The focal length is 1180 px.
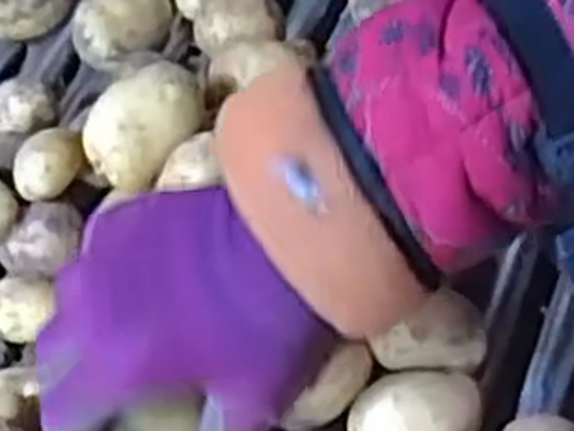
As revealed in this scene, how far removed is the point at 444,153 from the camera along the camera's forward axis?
15.15 inches

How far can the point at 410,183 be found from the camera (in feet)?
1.279

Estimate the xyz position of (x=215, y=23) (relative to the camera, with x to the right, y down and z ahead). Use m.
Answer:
(-0.036, -0.098, 0.605)

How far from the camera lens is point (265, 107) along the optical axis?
0.402 meters

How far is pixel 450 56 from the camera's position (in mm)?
381

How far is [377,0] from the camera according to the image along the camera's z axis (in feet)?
1.993

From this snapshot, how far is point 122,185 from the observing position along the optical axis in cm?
53.7

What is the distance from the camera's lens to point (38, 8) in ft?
2.108

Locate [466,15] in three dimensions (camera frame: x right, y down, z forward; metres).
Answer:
(0.060, -0.066, 0.387)

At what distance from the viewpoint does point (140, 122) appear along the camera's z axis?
527 millimetres

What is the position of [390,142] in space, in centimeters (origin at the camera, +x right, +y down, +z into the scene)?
(3.4, -2.4, 38.7)

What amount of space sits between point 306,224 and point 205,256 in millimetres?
58

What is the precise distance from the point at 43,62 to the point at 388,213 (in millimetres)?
327

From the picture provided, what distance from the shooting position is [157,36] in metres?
0.622
